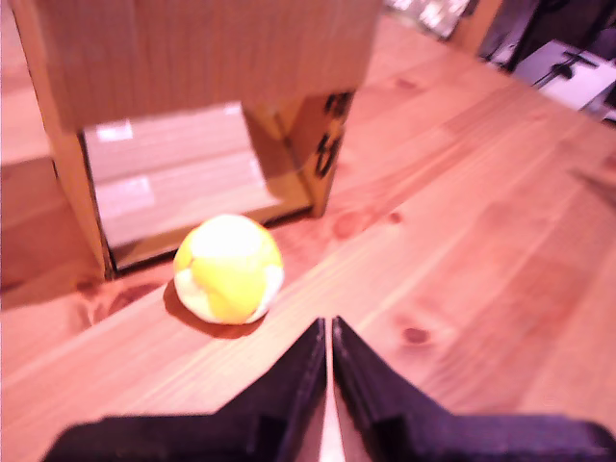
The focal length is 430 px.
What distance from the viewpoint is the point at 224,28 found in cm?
18.7

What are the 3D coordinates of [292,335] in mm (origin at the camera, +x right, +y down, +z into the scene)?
(-11, 58, 247)

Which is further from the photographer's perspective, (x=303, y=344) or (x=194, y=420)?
(x=303, y=344)

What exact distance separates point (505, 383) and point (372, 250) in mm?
115

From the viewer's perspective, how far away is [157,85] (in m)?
0.189

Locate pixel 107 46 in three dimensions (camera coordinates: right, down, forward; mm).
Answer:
(-78, -72, 167)

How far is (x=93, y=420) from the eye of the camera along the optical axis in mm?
199

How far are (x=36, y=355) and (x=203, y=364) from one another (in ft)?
0.265

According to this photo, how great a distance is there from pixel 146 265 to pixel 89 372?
0.071m

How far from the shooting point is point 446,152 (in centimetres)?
41.0

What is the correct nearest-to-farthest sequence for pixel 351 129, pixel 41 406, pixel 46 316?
pixel 41 406 < pixel 46 316 < pixel 351 129

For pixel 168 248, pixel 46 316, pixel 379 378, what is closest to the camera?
pixel 379 378

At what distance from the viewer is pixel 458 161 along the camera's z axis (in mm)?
403

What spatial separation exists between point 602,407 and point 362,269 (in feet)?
0.518

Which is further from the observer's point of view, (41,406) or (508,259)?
(508,259)

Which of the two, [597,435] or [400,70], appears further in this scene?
[400,70]

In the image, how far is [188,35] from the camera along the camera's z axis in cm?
18.1

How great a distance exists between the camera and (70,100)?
0.173 m

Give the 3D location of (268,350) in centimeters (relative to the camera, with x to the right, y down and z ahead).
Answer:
(-2.3, 6.4, 23.8)

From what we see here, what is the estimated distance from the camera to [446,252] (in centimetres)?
31.6

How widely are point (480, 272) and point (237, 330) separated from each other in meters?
0.176

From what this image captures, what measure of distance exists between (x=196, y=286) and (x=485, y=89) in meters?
0.449

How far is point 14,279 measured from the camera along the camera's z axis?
24.1 cm
